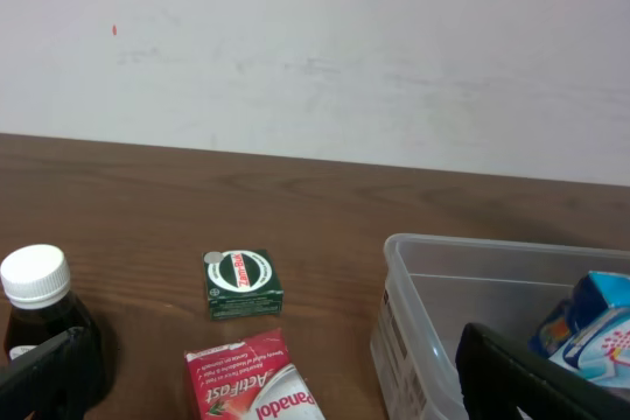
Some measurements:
If the white cap at (34, 270) were moved to the opposite side of the gripper, would it then be to the left of the gripper from the camera's view? no
Panning a tight window horizontally from the red Panadol packet at (249, 386) toward the white cap at (34, 270): is that a pan to the left or right? left
A gripper sweeps horizontally across the image from the right edge to the left edge. Which does it pass first, the bottle at (49, 310) or the red Panadol packet at (249, 386)? the red Panadol packet
If a scanner read this picture from top to bottom, which of the white cap at (34, 270) or the red Panadol packet at (249, 386) would get scanned last? the red Panadol packet
